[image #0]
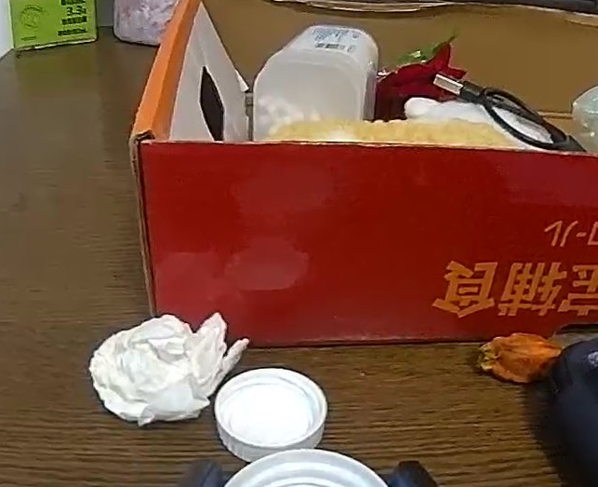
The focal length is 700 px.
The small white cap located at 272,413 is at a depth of 18.3 cm.
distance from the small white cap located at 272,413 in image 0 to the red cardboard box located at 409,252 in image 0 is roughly 6.1 cm
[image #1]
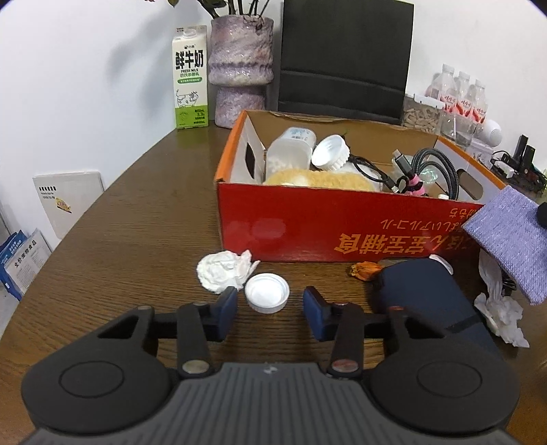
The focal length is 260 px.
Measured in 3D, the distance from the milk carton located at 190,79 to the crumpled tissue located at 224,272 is 45.6 cm.
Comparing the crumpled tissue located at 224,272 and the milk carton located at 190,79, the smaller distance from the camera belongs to the crumpled tissue.
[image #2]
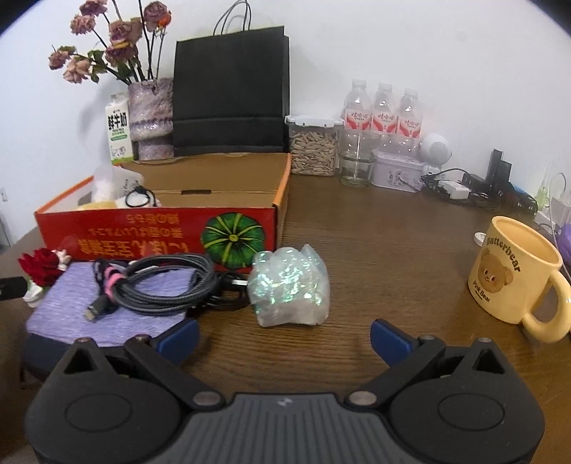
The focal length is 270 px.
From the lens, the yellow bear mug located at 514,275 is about 17.4 cm away.
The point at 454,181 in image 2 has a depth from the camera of 52.6 cm.
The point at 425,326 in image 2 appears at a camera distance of 20.2 cm.
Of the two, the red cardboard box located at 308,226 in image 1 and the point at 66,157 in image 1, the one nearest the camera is the red cardboard box located at 308,226 in image 1.
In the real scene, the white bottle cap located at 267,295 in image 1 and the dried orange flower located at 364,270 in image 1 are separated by 7.9 cm, point to point.
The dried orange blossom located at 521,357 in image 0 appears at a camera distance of 20.5 cm.
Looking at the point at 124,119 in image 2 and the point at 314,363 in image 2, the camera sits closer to the point at 314,363 in image 2.
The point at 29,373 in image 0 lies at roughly 20.8 cm from the camera.
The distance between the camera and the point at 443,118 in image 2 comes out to 51.3 cm.
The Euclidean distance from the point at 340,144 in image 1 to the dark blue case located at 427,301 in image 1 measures 17.1 cm.
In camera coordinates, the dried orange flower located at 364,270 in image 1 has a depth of 18.9 cm.
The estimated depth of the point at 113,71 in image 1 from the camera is 50.0 cm.
